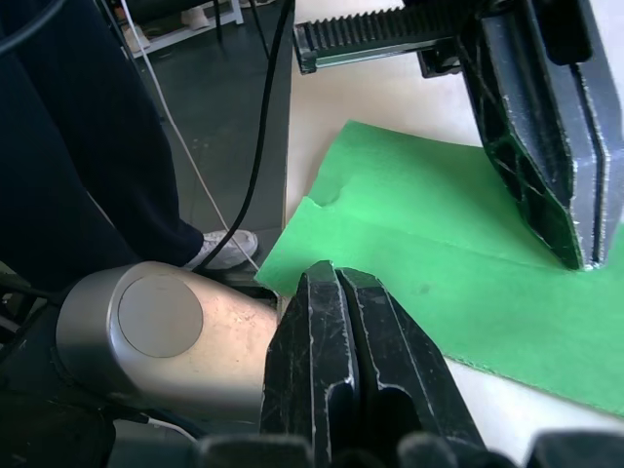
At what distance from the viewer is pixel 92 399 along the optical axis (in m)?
0.25

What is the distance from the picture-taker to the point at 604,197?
90 mm

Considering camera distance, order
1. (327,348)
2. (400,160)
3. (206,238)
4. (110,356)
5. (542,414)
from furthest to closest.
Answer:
(206,238), (110,356), (400,160), (542,414), (327,348)

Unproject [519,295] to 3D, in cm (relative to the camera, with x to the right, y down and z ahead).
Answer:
(5.4, 1.7, 9.8)

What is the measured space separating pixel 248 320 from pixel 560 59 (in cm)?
22.6

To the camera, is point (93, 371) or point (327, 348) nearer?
point (327, 348)

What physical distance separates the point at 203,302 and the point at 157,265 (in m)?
0.04

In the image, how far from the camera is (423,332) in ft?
0.23

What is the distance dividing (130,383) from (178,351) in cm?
3.3

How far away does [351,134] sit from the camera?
14.0 cm

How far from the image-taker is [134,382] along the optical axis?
223 millimetres

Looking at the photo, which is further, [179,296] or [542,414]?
[179,296]

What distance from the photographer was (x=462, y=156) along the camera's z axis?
126 mm

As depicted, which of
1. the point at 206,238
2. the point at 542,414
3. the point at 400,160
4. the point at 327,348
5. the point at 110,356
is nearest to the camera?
the point at 327,348

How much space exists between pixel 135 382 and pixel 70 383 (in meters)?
0.05

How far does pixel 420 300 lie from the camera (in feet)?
0.33

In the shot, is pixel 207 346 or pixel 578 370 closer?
pixel 578 370

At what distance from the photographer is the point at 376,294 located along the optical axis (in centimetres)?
7.5

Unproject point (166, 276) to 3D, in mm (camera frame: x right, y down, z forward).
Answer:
(-92, 28, 240)

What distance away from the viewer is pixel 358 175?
129mm

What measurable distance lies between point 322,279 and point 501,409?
2.00 inches

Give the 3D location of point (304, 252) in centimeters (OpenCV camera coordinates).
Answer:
(-0.2, 0.6, 11.4)

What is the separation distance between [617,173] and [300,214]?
8.4cm
